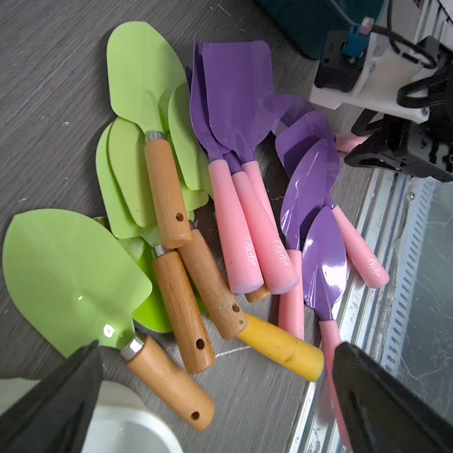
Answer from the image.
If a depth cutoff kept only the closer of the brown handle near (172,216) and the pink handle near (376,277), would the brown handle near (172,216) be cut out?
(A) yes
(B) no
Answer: B
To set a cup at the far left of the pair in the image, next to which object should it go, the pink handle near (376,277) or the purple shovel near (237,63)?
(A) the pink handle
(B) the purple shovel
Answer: B
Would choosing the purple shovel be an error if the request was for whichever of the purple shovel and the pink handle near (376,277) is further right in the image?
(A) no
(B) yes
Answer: B
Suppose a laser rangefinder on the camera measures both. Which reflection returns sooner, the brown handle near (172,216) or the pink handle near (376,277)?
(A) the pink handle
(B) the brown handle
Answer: B
